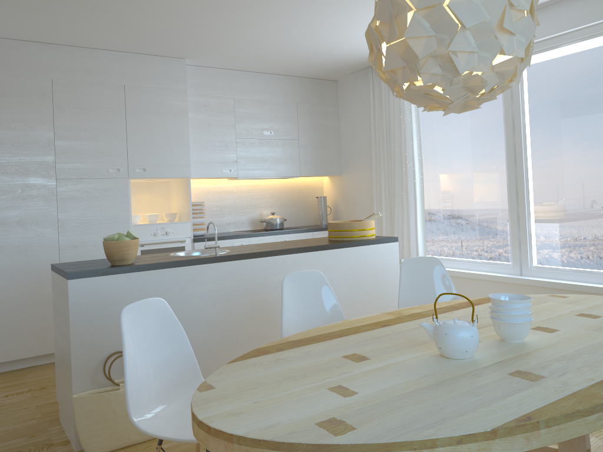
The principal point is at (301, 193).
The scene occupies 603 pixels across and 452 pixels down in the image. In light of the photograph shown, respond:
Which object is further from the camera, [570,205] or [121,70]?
[121,70]

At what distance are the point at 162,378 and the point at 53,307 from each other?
1484 millimetres

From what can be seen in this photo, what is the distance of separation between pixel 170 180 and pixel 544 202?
360 cm

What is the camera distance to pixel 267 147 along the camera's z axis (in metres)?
5.77

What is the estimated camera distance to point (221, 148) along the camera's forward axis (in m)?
5.47

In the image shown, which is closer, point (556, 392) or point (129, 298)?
point (556, 392)

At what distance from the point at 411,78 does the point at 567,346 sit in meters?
1.08

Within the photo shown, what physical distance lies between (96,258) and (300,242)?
1.87m

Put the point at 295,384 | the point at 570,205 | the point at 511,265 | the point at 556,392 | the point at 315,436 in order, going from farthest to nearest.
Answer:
the point at 511,265, the point at 570,205, the point at 295,384, the point at 556,392, the point at 315,436

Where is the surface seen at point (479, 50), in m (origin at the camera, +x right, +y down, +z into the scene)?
(0.60, -0.48, 1.76)

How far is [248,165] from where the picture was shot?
564 centimetres

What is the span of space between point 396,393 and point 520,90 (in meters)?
3.61

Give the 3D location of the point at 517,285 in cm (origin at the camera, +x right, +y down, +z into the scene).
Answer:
(182, 78, 438)

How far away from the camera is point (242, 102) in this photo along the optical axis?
5631 mm

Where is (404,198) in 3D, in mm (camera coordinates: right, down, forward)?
(1053, 50, 5310)

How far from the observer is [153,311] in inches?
85.3

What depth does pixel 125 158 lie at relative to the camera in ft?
15.5

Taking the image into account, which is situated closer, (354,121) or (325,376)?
(325,376)

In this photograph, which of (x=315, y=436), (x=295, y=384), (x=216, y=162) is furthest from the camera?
(x=216, y=162)

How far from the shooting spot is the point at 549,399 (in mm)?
1362

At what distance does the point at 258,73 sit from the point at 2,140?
2.64 metres

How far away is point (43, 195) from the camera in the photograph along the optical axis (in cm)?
435

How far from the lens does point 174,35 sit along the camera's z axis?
14.3ft
